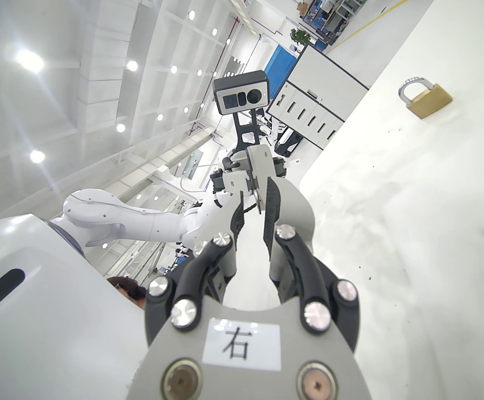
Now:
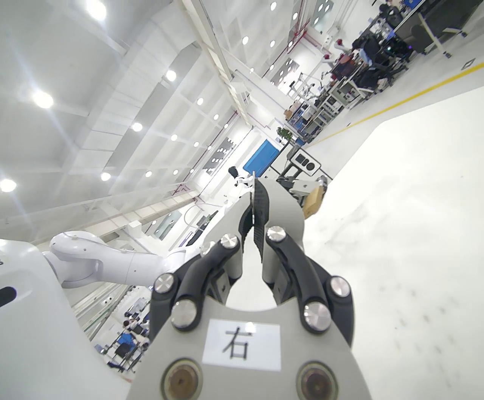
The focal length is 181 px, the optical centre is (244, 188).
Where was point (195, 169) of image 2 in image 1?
[205, 103]
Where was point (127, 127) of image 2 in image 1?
[122, 69]
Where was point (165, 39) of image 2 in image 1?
out of view
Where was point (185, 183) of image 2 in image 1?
[198, 120]
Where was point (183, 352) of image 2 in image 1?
on the gripper
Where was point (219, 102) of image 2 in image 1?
[214, 10]
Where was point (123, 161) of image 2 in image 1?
[131, 109]
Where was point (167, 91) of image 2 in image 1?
[152, 12]
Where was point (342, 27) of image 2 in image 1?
out of view
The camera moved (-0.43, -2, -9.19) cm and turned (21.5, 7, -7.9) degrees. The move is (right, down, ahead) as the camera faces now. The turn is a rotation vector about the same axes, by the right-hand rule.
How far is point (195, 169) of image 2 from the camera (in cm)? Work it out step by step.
Match in image 1: (205, 103)
Lens distortion: small
With the camera's turn undone = (205, 103) rotated by (-21.5, -7, 7.9) degrees = (193, 169)
Shift in x = 193 - 195 = -2 px, too small to triangulate
Depth by eye ≈ 667.9 cm
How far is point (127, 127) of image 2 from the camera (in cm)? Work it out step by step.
Match in image 1: (122, 69)
Lens distortion: too large to triangulate
Depth by eye ≈ 351.1 cm
